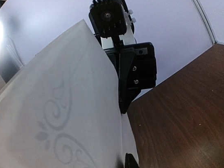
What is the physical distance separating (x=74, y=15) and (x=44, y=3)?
18.3 cm

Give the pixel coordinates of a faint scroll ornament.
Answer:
[61,140]

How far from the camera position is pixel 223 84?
0.39 metres

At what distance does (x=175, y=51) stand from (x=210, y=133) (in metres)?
0.50

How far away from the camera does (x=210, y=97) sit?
398mm

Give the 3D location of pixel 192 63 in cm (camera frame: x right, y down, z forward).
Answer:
(41.6, -11.0, 63.1)

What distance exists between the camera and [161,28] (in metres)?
0.65

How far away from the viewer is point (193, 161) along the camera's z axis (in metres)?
0.28

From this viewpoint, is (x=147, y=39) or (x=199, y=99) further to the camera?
(x=147, y=39)

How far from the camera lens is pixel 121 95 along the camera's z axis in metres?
0.14

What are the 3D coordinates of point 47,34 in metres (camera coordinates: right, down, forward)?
(-0.336, -0.256, 0.643)

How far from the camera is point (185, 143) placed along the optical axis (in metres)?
0.34

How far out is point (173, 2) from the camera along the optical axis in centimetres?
59.6

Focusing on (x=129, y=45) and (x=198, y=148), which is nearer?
(x=129, y=45)

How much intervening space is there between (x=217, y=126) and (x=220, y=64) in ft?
1.06

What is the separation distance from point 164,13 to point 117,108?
681mm

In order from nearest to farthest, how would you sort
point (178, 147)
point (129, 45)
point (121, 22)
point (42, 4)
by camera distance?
point (121, 22), point (129, 45), point (178, 147), point (42, 4)

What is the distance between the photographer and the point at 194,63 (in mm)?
620
